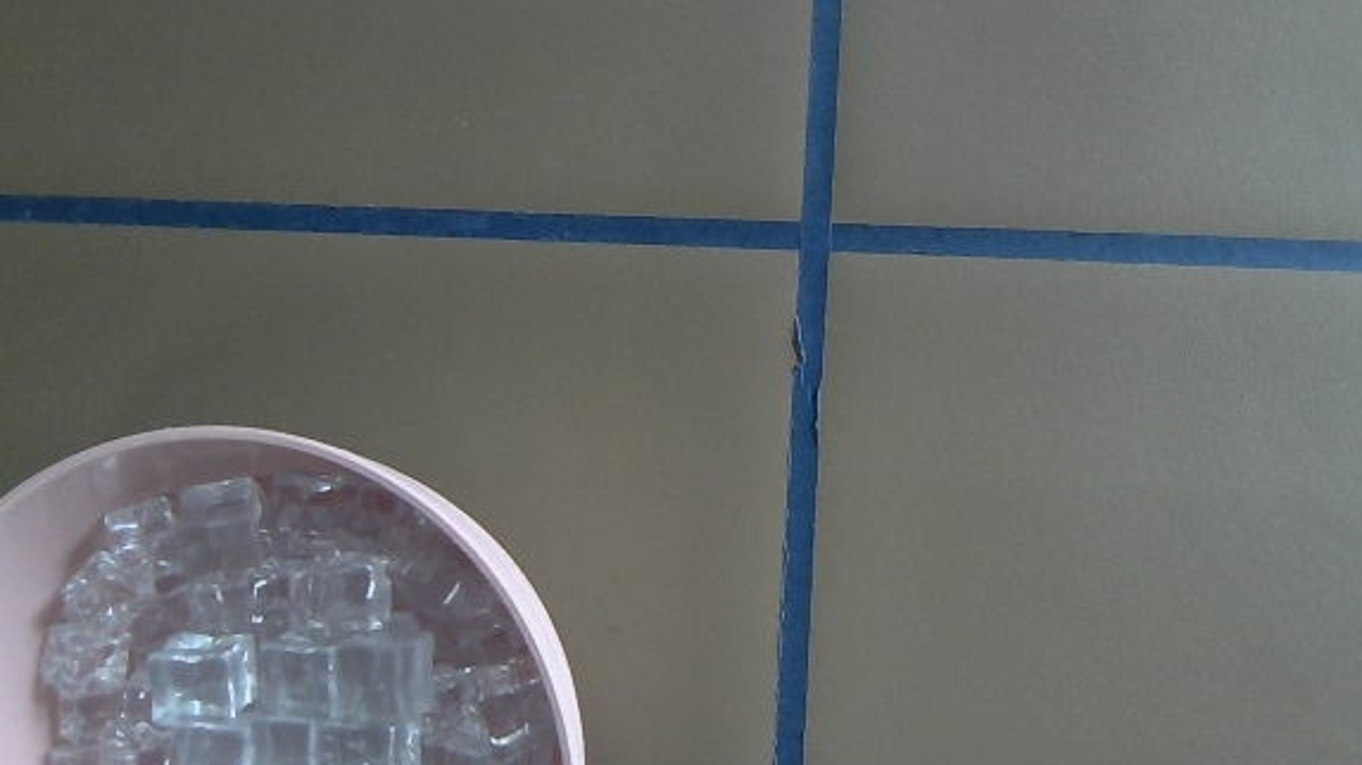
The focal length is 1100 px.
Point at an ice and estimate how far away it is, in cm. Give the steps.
Location: (203, 680)
Opposite edges: (151, 681), (255, 671)
Apparent size = sqrt((255 - 151)**2 + (681 - 671)**2) = 104 px
Physical size ~ 3.2 cm
Depth = focal length * physical size / apparent size = 1100 * 3.2 / 104 = 33.8 cm
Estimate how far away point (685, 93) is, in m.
0.390
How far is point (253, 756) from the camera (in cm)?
33.0
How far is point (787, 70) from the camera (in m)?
0.387
